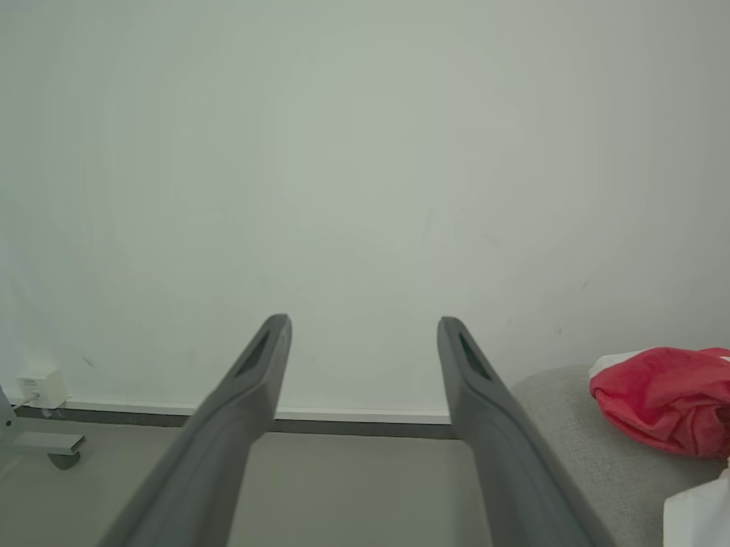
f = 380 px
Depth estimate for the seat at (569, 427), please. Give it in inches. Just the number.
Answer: 14.1
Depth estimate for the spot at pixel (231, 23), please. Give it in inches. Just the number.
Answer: 23.1
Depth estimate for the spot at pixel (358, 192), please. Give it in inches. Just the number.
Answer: 25.3
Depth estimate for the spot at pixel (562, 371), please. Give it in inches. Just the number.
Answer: 17.9
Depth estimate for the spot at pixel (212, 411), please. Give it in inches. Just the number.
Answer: 2.9
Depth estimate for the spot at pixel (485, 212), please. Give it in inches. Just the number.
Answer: 24.6
